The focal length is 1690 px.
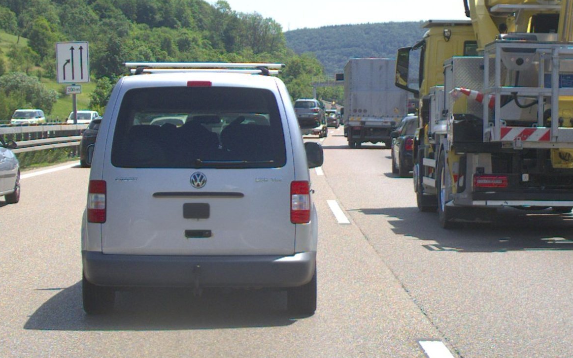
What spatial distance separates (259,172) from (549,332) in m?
2.27

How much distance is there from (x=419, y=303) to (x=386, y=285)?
1315 millimetres

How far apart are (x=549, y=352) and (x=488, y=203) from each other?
855cm

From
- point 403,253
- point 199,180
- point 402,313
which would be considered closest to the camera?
point 199,180

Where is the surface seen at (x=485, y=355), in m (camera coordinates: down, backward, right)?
(1.09, -10.57, 1.24)

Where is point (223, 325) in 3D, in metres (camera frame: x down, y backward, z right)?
(1.03, -11.95, -0.45)

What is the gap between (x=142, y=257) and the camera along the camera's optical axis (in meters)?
11.7

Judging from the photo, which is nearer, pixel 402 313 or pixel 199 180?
pixel 199 180

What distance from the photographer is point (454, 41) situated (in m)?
25.5

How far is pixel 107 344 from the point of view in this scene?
434 inches

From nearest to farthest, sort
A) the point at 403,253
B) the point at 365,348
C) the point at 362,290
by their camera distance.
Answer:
1. the point at 365,348
2. the point at 362,290
3. the point at 403,253

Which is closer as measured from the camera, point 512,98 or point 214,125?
point 214,125

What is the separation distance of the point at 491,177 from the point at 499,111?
8.01ft

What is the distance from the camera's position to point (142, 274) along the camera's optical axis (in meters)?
11.5

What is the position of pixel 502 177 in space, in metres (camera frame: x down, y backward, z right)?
(-0.02, -19.11, 2.44)

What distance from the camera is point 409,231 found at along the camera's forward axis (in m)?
21.2

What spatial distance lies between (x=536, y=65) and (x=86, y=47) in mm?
47013

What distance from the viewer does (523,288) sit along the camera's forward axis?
14.6 metres

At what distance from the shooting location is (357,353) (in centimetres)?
1102

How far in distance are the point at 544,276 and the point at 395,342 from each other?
483 centimetres

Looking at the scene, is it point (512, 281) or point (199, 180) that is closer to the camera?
point (199, 180)

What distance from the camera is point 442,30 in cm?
2598

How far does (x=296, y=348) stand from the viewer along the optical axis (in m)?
10.9
